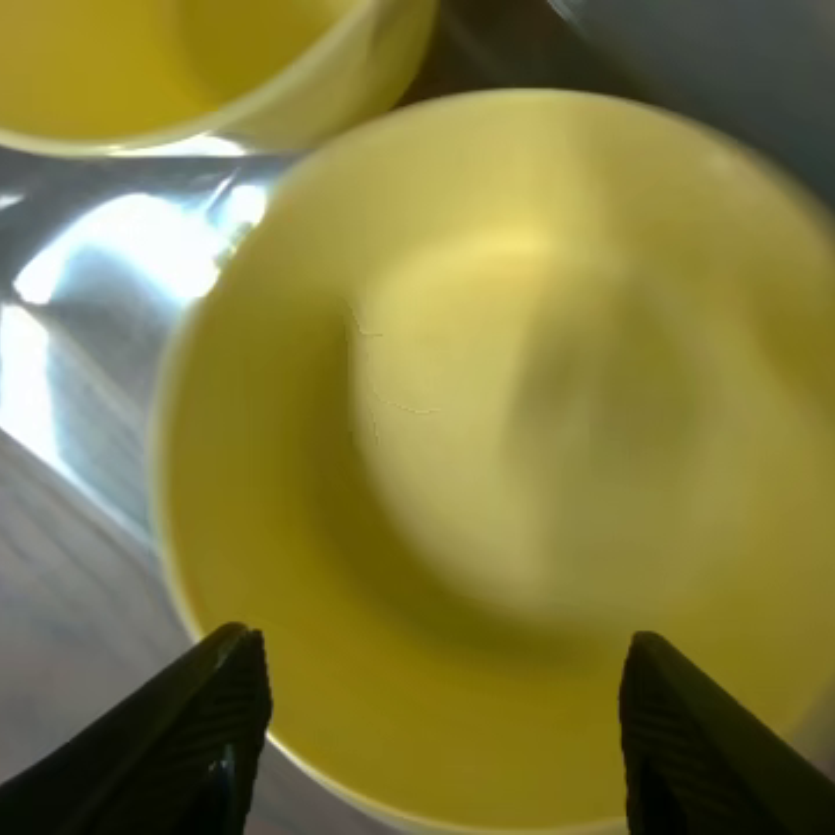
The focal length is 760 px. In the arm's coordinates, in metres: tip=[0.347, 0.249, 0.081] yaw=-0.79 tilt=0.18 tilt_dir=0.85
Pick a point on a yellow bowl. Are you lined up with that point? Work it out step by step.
Yellow bowl: at (170, 73)
Where the gripper would land: (440, 473)
Gap right in the picture: about -0.056 m
Gap up in the picture: about 0.088 m
Picture right, in the arm's axes = (cos(yaw), sin(yaw)) = (cos(-0.79), sin(-0.79)) = (0.704, -0.710)
Picture up, in the arm's axes = (-sin(yaw), cos(yaw)) = (0.710, 0.704)
Move = gap right * picture right + gap up * picture up = -0.056 * (0.704, -0.710) + 0.088 * (0.710, 0.704) = (0.023, 0.102) m
Target = tip + move = (0.347, 0.249) + (0.023, 0.102) = (0.370, 0.351) m
Length of the move = sqrt(0.023^2 + 0.102^2) = 0.105 m
Lined up (within 0.02 m)? 0.105 >= 0.02, so no
